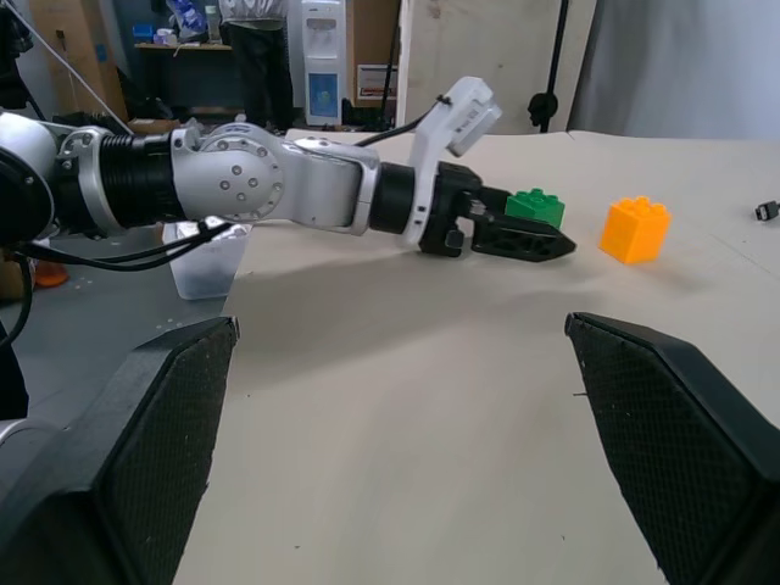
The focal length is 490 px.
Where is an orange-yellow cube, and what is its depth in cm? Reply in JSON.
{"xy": [638, 222], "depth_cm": 34.6}
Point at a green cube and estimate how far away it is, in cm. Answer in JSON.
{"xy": [538, 206], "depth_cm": 35.9}
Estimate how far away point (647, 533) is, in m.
0.076
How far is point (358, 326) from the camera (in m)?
0.289
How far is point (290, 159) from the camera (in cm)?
30.8
